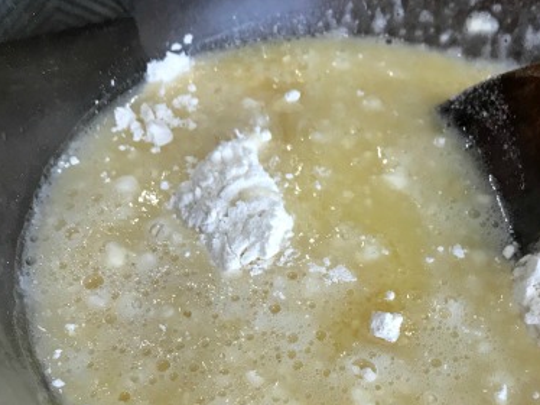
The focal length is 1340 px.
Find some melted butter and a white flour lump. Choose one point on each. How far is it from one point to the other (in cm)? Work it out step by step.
Melted butter: pixel (311, 330), depth ~ 37.2 cm
White flour lump: pixel (236, 204), depth ~ 38.6 cm
Difference across the image ~ 4.2 cm
Depth difference = 38.6 - 37.2 = 1.4 cm
Total distance = sqrt(difference across the image**2 + depth difference**2) = sqrt(4.2**2 + 1.4**2) = 4.4 cm
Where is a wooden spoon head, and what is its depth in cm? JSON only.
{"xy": [520, 146], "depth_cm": 40.3}
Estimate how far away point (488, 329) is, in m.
0.378
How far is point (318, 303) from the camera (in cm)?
37.6
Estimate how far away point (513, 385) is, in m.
0.369
